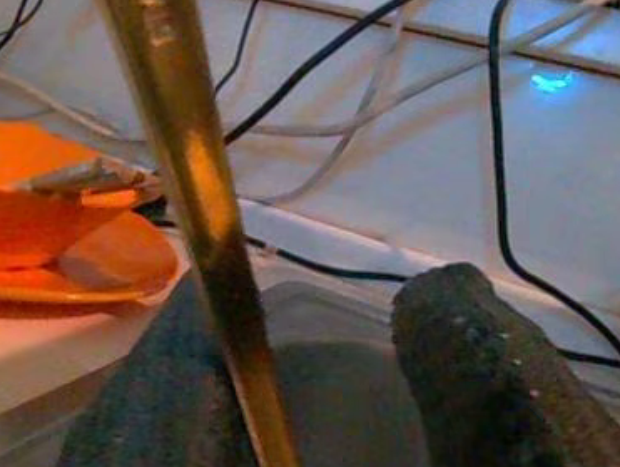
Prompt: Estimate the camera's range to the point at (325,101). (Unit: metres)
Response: 0.519

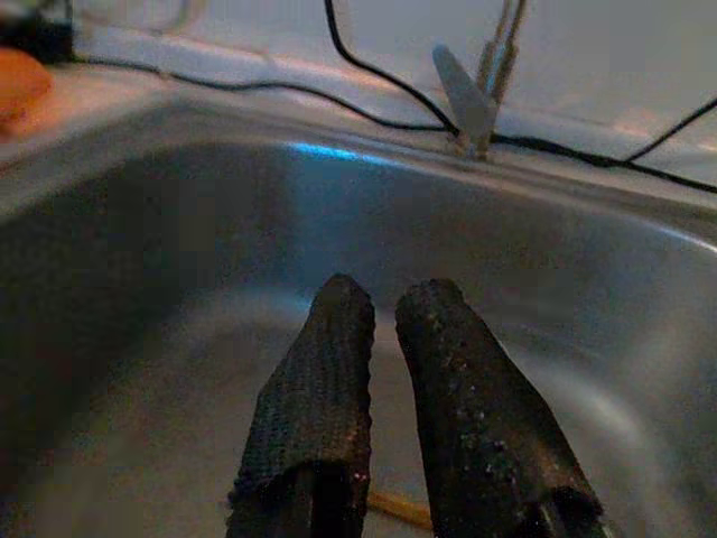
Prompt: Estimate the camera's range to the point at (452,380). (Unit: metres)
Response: 0.068

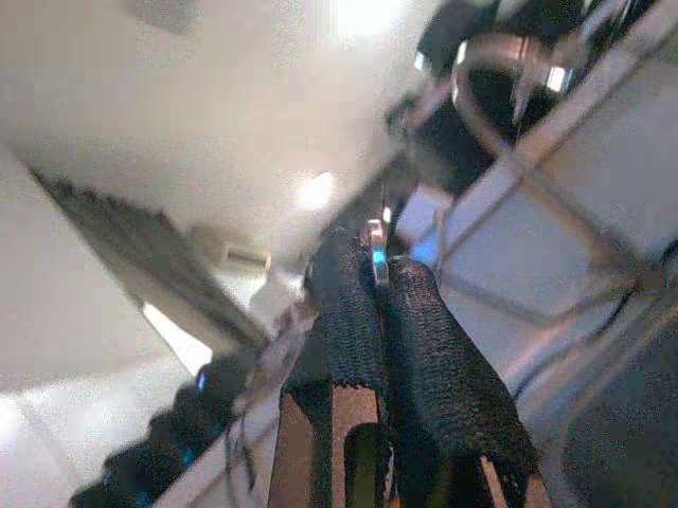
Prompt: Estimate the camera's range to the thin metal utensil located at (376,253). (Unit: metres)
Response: 0.094

